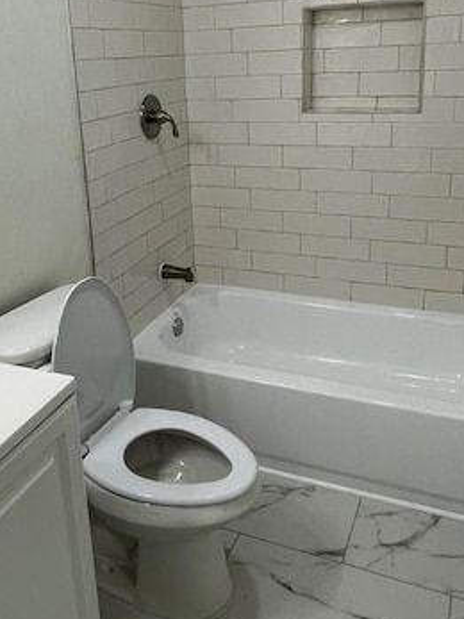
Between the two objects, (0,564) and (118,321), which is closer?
(0,564)

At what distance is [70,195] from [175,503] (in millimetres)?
962

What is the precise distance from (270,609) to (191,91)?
191cm

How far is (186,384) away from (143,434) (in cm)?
51

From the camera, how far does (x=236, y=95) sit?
2452 mm

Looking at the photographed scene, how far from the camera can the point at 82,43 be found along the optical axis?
5.90 ft

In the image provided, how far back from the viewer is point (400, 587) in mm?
1840

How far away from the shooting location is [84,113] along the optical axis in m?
1.86

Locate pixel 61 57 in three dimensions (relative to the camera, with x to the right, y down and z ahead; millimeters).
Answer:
(-522, -773, 1714)

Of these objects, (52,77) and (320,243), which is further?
(320,243)

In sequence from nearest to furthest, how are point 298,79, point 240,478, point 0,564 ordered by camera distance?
point 0,564 < point 240,478 < point 298,79

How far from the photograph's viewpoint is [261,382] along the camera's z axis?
2151 millimetres

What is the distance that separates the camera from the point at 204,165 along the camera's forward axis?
2.62 m

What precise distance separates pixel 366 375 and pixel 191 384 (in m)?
0.80

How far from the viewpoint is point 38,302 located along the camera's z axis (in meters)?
1.68

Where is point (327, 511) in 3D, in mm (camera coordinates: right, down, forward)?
(299, 626, 2102)

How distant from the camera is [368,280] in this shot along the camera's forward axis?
261 cm

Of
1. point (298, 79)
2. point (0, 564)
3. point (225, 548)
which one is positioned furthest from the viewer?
point (298, 79)

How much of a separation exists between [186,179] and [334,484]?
137 cm

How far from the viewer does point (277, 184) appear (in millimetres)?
2551

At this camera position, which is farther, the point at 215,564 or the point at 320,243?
the point at 320,243

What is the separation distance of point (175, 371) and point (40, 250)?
28.1 inches

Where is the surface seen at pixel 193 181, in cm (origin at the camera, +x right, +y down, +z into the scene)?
(-18, -60, 267)
